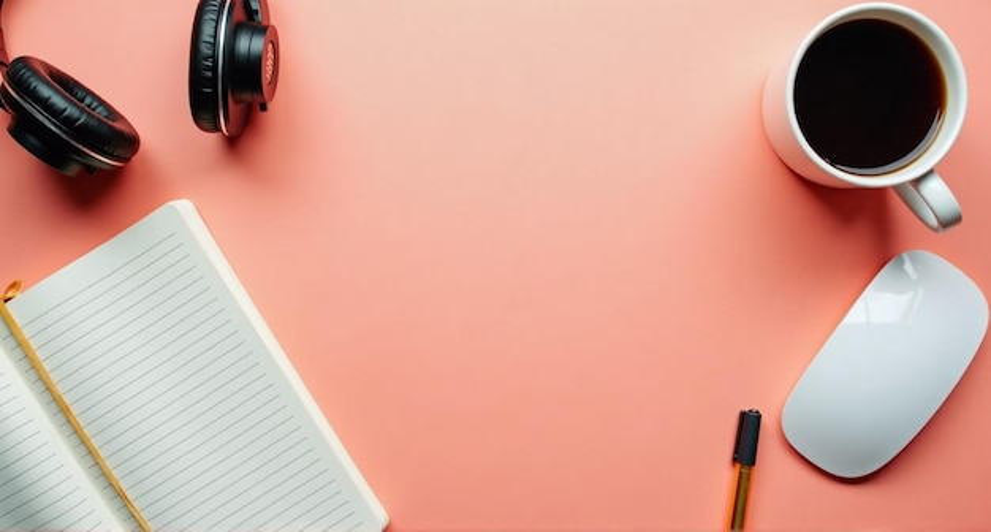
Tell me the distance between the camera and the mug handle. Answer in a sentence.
The distance from the camera to the mug handle is 46 centimeters.
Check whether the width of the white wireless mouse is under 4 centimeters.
No.
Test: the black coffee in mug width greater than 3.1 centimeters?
Yes.
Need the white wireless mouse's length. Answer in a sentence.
Judging from the image, the white wireless mouse is about 11 centimeters long.
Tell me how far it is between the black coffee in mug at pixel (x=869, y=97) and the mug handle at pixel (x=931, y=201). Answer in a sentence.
The distance of the black coffee in mug at pixel (x=869, y=97) from the mug handle at pixel (x=931, y=201) is about 6 centimeters.
